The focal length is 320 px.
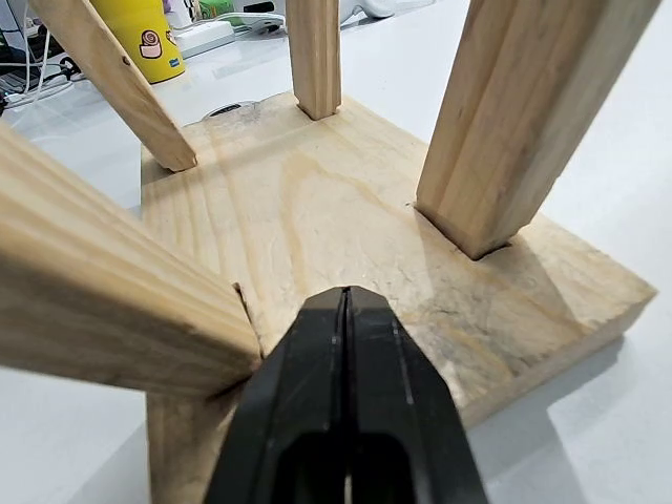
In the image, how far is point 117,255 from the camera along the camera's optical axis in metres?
0.067

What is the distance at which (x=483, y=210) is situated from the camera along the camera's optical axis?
106mm

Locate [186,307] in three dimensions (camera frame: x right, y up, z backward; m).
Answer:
(-0.036, -0.007, -0.073)

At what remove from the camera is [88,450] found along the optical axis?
0.104 meters

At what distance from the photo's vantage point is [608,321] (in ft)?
0.290

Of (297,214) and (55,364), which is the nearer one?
(55,364)

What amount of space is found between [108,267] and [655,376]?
14.7 cm

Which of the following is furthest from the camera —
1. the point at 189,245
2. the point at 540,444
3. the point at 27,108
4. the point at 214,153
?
the point at 27,108

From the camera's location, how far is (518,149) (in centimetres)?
9.1

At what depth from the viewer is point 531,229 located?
0.114 metres

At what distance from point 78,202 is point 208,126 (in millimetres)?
199

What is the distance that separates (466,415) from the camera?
3.30 inches

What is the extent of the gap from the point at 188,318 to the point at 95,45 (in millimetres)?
167

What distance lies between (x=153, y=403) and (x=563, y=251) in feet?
0.450

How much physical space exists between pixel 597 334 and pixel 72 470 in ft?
0.545

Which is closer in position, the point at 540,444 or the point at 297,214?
the point at 540,444

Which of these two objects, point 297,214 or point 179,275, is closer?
point 179,275

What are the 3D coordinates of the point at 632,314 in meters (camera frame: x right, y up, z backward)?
(0.087, -0.012, -0.096)

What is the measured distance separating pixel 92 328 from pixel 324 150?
5.97 inches

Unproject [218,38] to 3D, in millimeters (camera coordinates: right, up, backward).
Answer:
(-218, 416, -561)

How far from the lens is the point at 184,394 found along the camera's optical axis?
0.084 m

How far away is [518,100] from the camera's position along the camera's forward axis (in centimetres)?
8.6

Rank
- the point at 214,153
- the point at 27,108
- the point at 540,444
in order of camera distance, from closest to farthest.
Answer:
1. the point at 540,444
2. the point at 214,153
3. the point at 27,108
